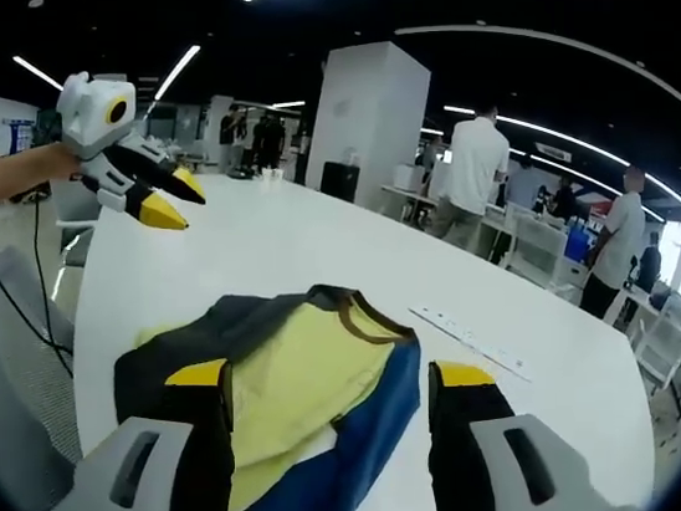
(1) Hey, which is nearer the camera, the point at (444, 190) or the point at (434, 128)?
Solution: the point at (444, 190)
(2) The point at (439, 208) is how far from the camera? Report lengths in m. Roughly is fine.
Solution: 2.0 m
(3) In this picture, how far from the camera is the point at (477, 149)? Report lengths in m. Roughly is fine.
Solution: 1.6 m
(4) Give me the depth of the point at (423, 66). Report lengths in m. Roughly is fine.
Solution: 2.7 m
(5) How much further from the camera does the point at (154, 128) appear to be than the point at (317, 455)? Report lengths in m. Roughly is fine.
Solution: 4.1 m
